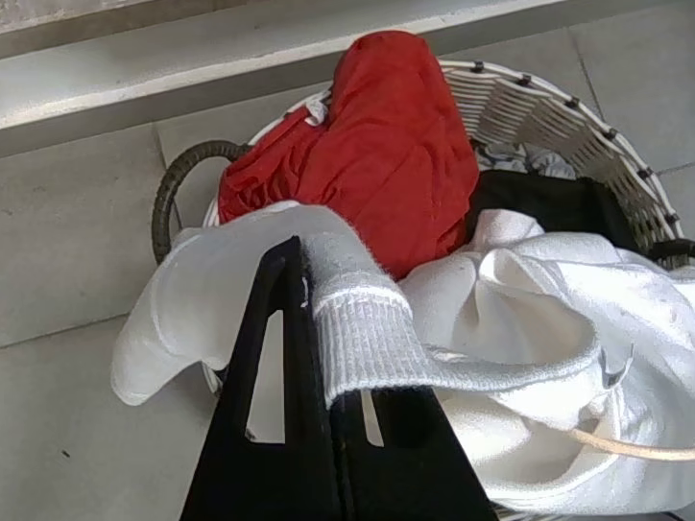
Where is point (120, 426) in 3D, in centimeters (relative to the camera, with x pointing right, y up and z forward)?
(-27.2, -20.0, 70.8)

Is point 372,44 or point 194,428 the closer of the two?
point 372,44

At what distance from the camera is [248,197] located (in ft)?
1.576

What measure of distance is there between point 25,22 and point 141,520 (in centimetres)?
54.3

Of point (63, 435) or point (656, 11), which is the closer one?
point (63, 435)

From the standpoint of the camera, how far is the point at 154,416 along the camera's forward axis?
2.357 ft

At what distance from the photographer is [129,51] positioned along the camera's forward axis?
0.637 meters

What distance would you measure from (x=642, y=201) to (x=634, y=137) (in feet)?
1.561

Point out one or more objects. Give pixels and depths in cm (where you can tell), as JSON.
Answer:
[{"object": "black garment", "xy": [542, 204]}, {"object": "red cloth", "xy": [379, 142], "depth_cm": 45.8}, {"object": "basket", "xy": [562, 133], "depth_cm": 54.2}]

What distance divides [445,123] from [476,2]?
41.1 centimetres

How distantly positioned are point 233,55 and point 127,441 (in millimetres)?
479

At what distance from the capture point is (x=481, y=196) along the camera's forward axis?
0.521 metres

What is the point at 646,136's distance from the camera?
94.2 cm

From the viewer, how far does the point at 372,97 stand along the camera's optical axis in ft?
1.497

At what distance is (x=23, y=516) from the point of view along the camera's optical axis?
0.661 meters

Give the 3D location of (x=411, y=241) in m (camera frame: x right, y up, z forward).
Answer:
(0.044, 0.013, 0.460)

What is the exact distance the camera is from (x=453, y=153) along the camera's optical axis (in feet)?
1.541
